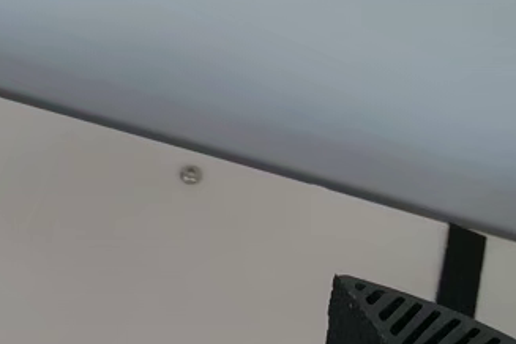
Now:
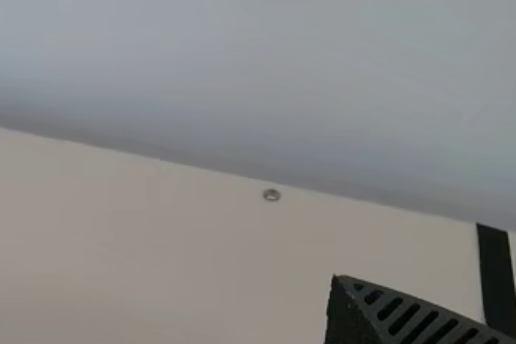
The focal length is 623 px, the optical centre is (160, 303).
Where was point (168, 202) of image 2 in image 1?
[55, 186]
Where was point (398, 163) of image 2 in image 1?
[362, 128]
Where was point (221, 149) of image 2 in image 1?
[140, 92]
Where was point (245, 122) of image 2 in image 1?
[164, 64]
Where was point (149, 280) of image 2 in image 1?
[14, 312]
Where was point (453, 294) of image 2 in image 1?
hidden
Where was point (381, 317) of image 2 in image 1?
on the gripper
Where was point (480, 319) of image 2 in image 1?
out of view
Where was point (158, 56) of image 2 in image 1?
out of view
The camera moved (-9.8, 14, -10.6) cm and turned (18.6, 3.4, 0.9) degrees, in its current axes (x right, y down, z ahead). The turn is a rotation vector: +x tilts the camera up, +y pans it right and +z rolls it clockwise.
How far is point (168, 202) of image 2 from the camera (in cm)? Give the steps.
Match in image 1: (55, 186)
Lens distortion: small
Without the rotation = (55, 186) rotated by (-18.6, -3.4, -0.9) degrees = (17, 392)
Parallax in y = 392 - 202 = 190 px
Pixels from centre = 392 - 303 = 89 px
Depth = (focal length * move down - pixels from centre * move ahead) / parallax = (623 * 14 - 89 * (-10.6)) / 190 = (8722 - (-943.4)) / 190 = 9665.4 / 190 = 50.9 cm
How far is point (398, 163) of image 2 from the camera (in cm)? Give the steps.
Match in image 1: (362, 128)
Lens distortion: small
Without the rotation = (362, 128) rotated by (-18.6, -3.4, -0.9) degrees = (314, 333)
Parallax in y = 333 - 163 = 170 px
Pixels from centre = 333 - 303 = 30 px
Depth = (focal length * move down - pixels from centre * move ahead) / parallax = (623 * 14 - 30 * (-10.6)) / 170 = (8722 - (-318)) / 170 = 9040 / 170 = 53.2 cm
